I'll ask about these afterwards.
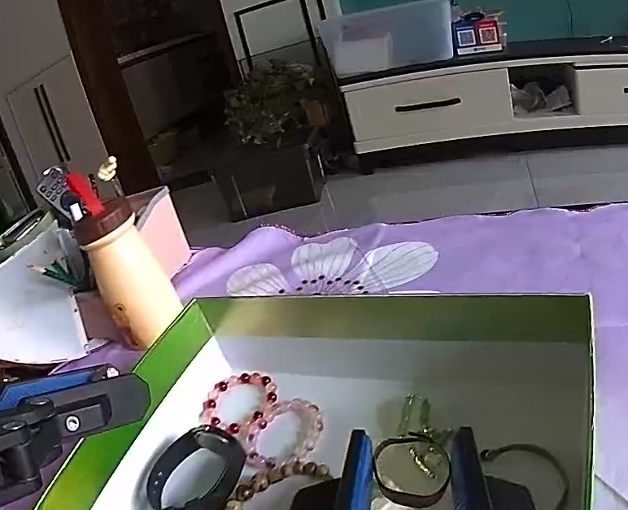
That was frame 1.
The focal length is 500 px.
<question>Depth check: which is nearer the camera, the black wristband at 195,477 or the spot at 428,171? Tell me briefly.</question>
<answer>Going with the black wristband at 195,477.</answer>
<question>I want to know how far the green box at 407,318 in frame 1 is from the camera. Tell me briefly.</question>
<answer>Depth: 29.7 cm.</answer>
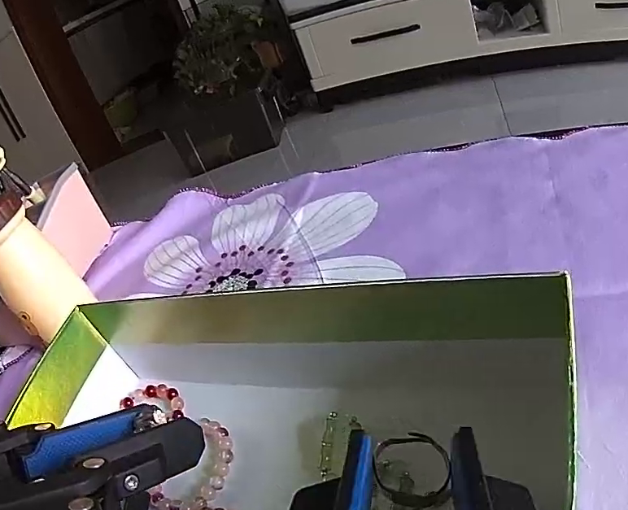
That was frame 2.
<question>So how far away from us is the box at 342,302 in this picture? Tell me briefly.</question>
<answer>Depth: 20.9 cm.</answer>
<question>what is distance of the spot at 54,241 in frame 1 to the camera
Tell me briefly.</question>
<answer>Maybe 54.3 cm.</answer>
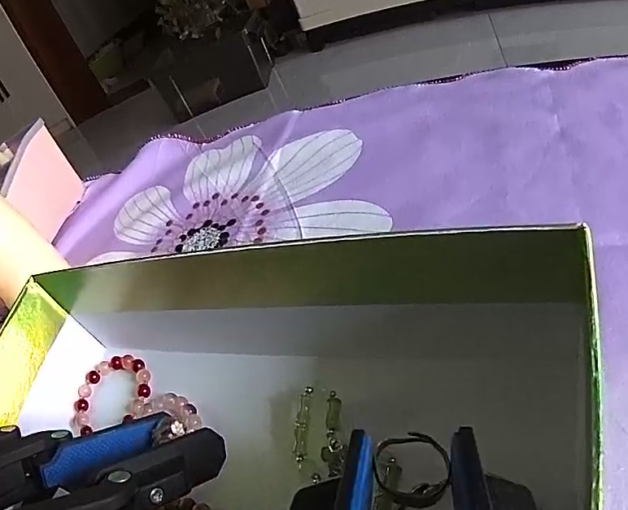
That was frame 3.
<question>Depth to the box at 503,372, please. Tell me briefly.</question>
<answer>18.0 cm from the camera.</answer>
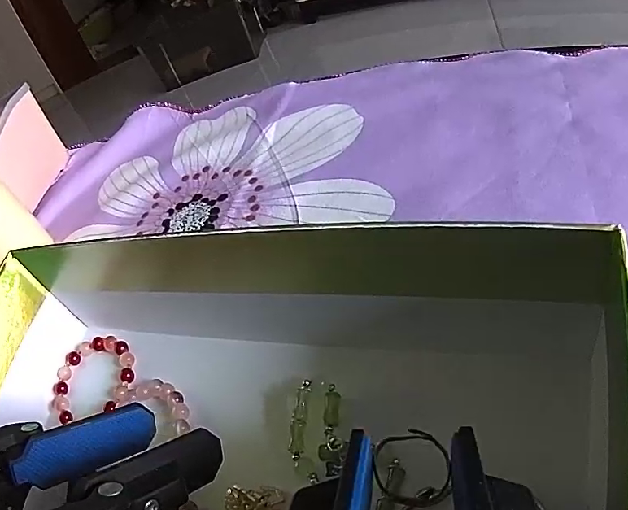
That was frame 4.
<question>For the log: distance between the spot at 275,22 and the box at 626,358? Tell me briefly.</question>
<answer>About 186.4 cm.</answer>
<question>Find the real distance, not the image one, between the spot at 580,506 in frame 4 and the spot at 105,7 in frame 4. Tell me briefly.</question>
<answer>Looks like 345.2 cm.</answer>
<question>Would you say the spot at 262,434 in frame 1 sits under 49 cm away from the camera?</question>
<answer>yes</answer>
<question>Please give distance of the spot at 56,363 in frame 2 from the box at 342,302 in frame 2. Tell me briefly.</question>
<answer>Roughly 18.3 cm in a straight line.</answer>
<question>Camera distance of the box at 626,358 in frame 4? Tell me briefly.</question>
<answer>9.7 cm or so.</answer>
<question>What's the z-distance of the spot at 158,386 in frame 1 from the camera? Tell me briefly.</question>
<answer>Maybe 33.0 cm.</answer>
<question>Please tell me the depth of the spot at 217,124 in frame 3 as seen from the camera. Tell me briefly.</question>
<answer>Looks like 162.2 cm.</answer>
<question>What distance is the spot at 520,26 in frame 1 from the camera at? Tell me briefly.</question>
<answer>That's 174.9 cm.</answer>
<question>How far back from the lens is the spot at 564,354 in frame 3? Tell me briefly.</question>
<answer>16.8 cm.</answer>
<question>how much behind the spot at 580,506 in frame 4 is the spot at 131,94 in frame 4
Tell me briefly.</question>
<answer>Roughly 173.5 cm farther from the camera.</answer>
